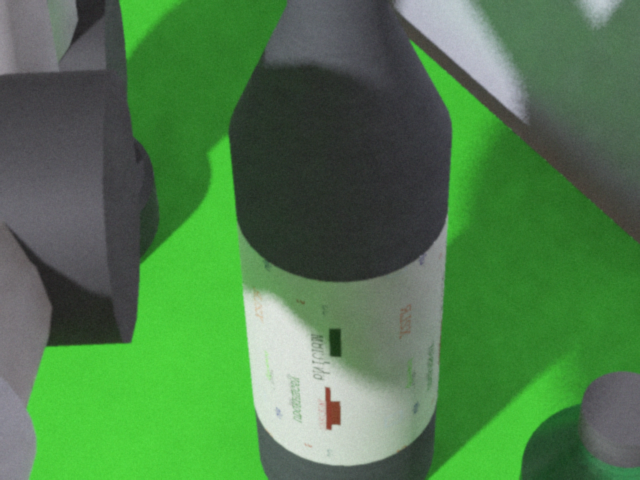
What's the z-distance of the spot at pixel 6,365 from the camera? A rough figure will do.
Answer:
Approximately 32 centimetres.
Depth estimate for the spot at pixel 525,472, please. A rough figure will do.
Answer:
Its depth is about 50 centimetres.
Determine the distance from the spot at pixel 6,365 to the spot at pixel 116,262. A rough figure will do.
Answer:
It's about 5 centimetres.
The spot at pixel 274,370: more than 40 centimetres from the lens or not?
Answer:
yes
